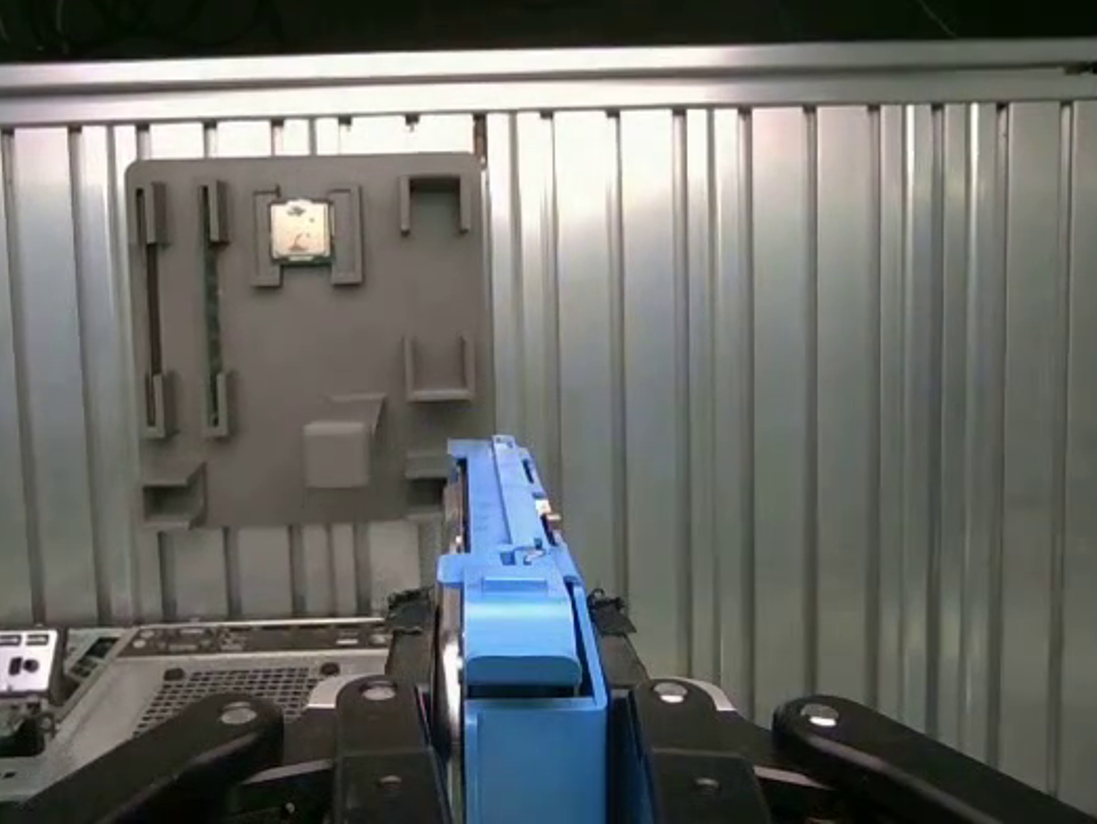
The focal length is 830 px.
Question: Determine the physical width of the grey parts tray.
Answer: 20.4 centimeters.

